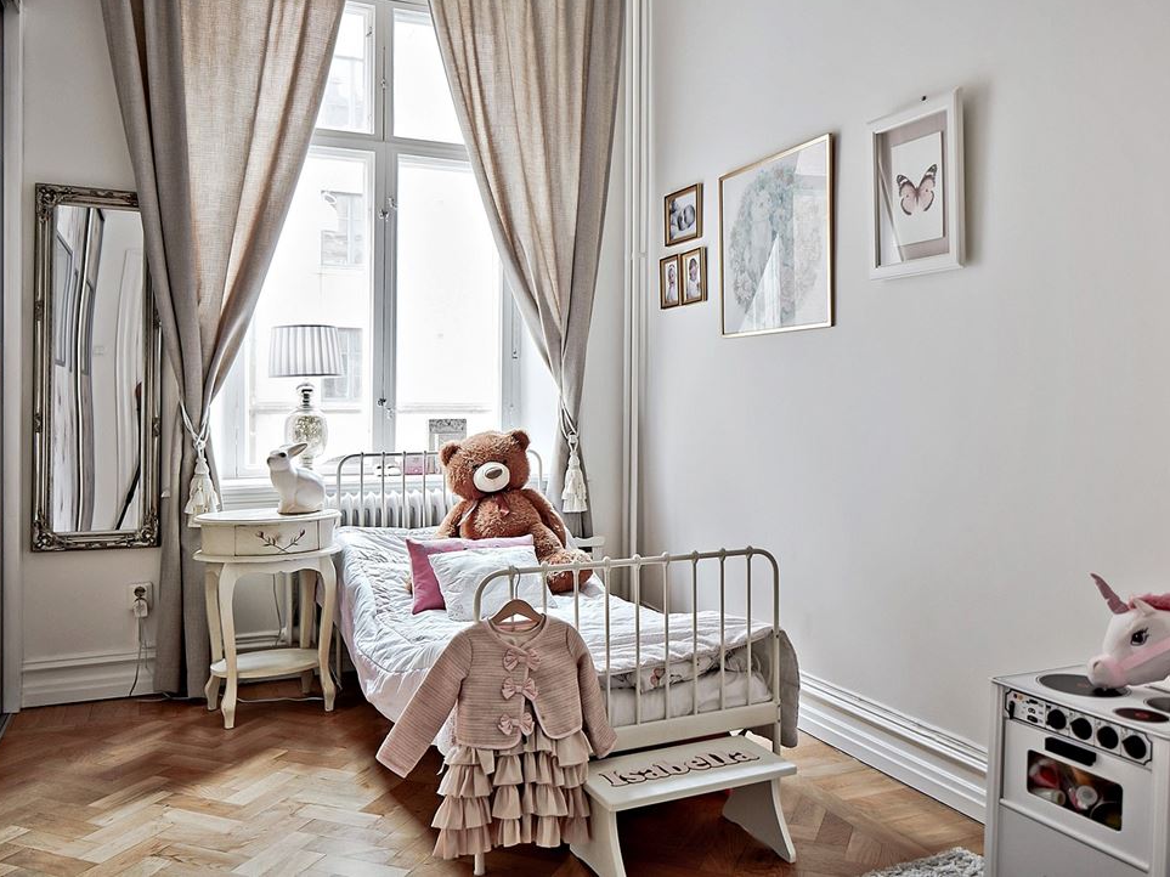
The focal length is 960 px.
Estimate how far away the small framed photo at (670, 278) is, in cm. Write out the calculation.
Edge pixels: (669, 255), (669, 308)
Physical span ≈ 24.1 cm
Span in the image = 308 - 255 = 53 px
Distance from the camera = focal length * physical span / span in the image = 960 * 24.1 / 53 = 436.5 cm
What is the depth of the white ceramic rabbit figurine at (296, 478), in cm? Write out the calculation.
Edge pixels: (288, 445), (305, 513)
Physical span ≈ 26.2 cm
Span in the image = sqrt((305 - 288)^2 + (513 - 445)^2) = 70 px
Distance from the camera = focal length * physical span / span in the image = 960 * 26.2 / 70 = 359.3 cm
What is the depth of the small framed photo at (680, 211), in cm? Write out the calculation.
Edge pixels: (683, 188), (683, 243)
Physical span ≈ 24.4 cm
Span in the image = 243 - 188 = 55 px
Distance from the camera = focal length * physical span / span in the image = 960 * 24.4 / 55 = 425.9 cm
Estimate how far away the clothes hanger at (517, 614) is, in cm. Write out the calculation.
Edge pixels: (489, 619), (543, 619)
Physical span ≈ 13.2 cm
Span in the image = 543 - 489 = 54 px
Distance from the camera = focal length * physical span / span in the image = 960 * 13.2 / 54 = 234.7 cm
